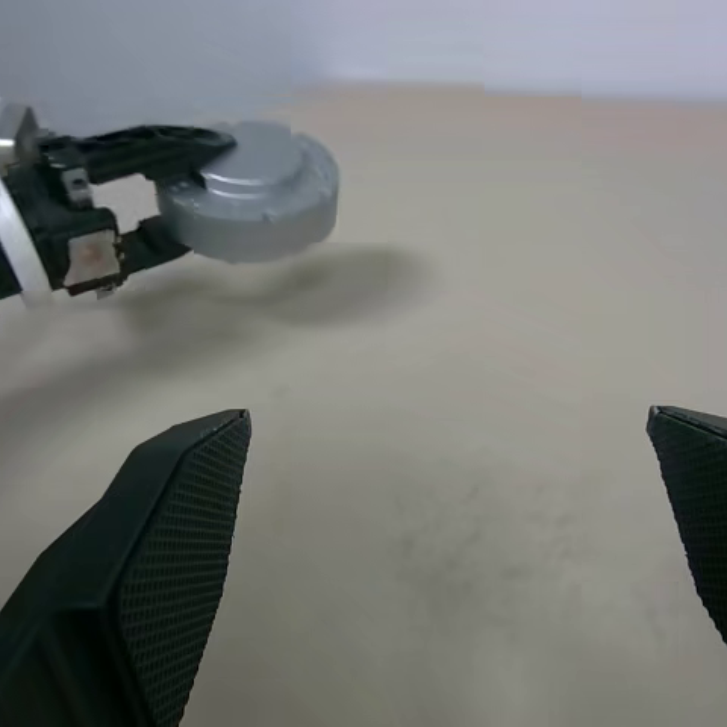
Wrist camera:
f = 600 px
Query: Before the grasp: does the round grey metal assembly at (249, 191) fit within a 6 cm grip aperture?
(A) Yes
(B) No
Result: (B) No
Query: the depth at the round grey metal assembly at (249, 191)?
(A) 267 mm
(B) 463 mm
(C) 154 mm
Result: (A) 267 mm
